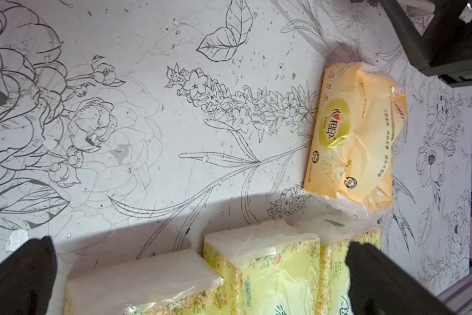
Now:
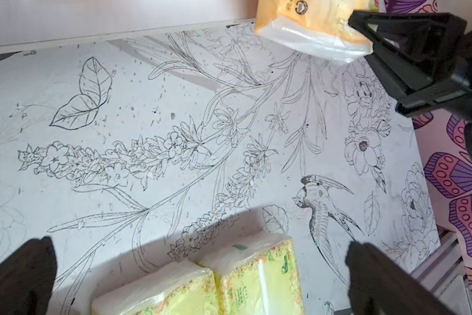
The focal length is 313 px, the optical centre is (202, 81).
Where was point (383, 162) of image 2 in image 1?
[443, 180]
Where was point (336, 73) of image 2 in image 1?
[425, 81]
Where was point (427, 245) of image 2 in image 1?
[459, 270]
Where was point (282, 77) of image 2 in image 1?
[383, 68]
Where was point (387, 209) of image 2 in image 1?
[436, 226]
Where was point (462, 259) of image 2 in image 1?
out of view
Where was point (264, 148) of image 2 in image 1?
hidden
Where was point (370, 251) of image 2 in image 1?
on the gripper
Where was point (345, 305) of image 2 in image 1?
hidden
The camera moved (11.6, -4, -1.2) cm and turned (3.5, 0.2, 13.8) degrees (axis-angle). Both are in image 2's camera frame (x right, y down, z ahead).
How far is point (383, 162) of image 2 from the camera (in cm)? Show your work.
In image 1: (443, 180)
Lens distortion: small, but non-square pixels can throw off triangulation
Depth by eye ≈ 49.6 cm
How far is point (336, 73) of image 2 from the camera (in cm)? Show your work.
In image 1: (425, 81)
Lens distortion: small
Corrected for the turn = (425, 81) rotated by (-3.5, -0.2, -13.8) degrees = (419, 47)
Shift in x = 419 - 336 = 83 px
Pixels from centre = 419 - 202 = 217 px
Depth = (focal length * move right - pixels from centre * move ahead) / shift = (313 * 11.6 - 217 * (-1.2)) / 83 = (3630.8 - (-260.4)) / 83 = 3891.2 / 83 = 46.9 cm
